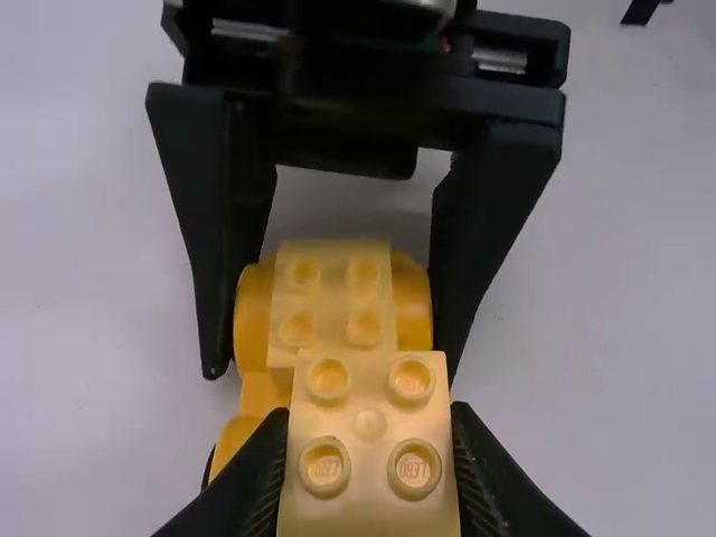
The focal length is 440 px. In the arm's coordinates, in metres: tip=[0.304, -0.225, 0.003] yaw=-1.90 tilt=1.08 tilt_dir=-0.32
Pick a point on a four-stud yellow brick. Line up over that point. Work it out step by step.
Four-stud yellow brick: at (369, 449)
Spot straight below the gripper: (369, 431)
Offset right in the picture ~ 0.000 m
Offset up in the picture ~ -0.006 m
Picture right, in the arm's axes = (cos(yaw), sin(yaw)) = (cos(-1.90), sin(-1.90)) = (-0.323, -0.946)
Picture up, in the arm's axes = (-sin(yaw), cos(yaw)) = (0.946, -0.323)
Move = offset right * picture right + offset up * picture up = 0.000 * (-0.323, -0.946) + (-0.006) * (0.946, -0.323) = (-0.006, 0.002) m
Target = tip + move = (0.304, -0.225) + (-0.006, 0.002) = (0.298, -0.223) m
Distance to move = sqrt((-0.006)**2 + 0.002**2) = 0.006 m
Lined up before the move (within 0.02 m)? 0.006 < 0.02, so yes
